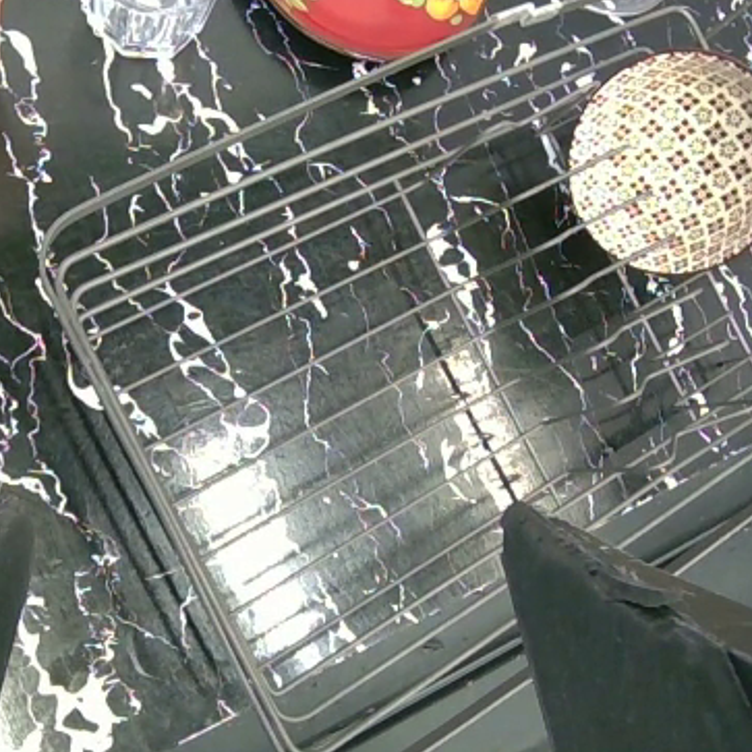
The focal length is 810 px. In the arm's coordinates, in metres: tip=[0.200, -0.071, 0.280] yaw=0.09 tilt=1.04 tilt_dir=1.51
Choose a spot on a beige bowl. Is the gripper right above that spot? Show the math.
Beige bowl: at (695, 183)
Going straight down, the gripper lands at: (132, 524)
Error right in the picture ≈ 0.274 m
Error up in the picture ≈ 0.181 m
Picture right, in the arm's axes = (cos(yaw), sin(yaw)) = (cos(0.09), sin(0.09)) = (0.996, 0.090)
Picture up, in the arm's axes = (-sin(yaw), cos(yaw)) = (-0.090, 0.996)
Move = error right · picture right + error up · picture up = 0.274 · (0.996, 0.090) + 0.181 · (-0.090, 0.996) = (0.257, 0.205) m
Goal = tip + move = (0.200, -0.071) + (0.257, 0.205) = (0.457, 0.134) m
Distance to move = √(0.257² + 0.205²) = 0.329 m
Lined up (within 0.02 m)? 0.329 ≥ 0.02, so no
